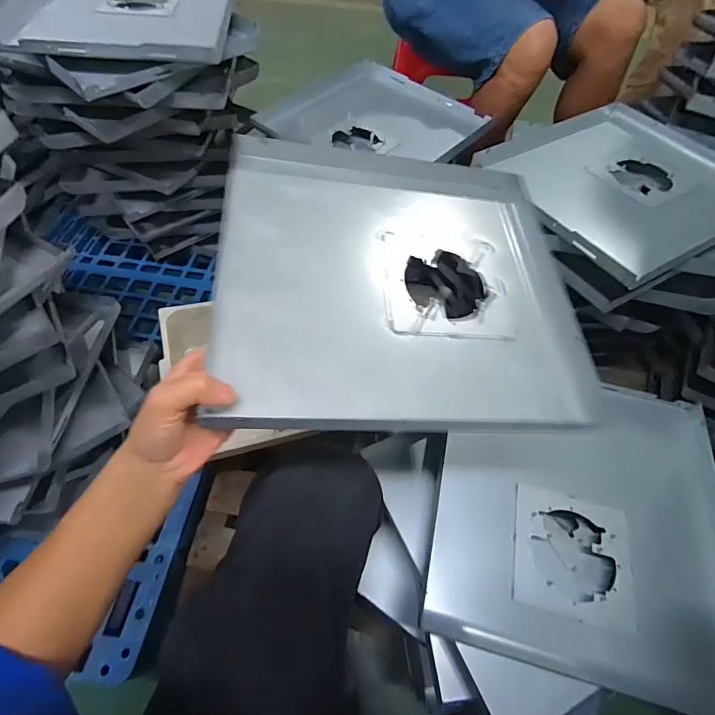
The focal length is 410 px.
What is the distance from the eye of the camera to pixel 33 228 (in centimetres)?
93.7

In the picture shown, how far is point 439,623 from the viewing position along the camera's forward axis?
44.6 centimetres

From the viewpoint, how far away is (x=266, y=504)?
446 millimetres

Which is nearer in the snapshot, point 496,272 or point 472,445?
point 496,272

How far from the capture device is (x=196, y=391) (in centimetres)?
29.5

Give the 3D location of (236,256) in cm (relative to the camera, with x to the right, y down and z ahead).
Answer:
(-11.7, -9.8, 39.0)

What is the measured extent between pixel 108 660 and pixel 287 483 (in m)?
0.395

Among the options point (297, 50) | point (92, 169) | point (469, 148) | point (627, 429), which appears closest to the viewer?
point (627, 429)

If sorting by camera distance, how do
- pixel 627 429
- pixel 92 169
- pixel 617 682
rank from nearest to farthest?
pixel 617 682 → pixel 627 429 → pixel 92 169

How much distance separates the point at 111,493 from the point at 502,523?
0.418m

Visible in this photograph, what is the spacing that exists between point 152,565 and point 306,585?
33.4 centimetres

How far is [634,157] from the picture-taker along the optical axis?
2.353 ft

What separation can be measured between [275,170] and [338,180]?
0.268 feet

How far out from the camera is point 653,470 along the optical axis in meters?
0.529

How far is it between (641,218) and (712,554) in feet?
1.478

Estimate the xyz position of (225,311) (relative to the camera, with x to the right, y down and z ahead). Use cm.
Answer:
(-11.9, -4.1, 36.3)

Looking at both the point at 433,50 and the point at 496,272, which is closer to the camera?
the point at 496,272

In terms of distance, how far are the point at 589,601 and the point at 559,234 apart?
1.495 ft

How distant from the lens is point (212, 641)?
0.389 meters

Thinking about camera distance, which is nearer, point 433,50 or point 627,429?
point 627,429

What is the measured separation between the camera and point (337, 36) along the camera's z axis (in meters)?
1.964

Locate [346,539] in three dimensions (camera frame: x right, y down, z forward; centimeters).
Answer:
(-1.4, 20.1, 46.3)

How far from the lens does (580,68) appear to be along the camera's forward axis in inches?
32.41
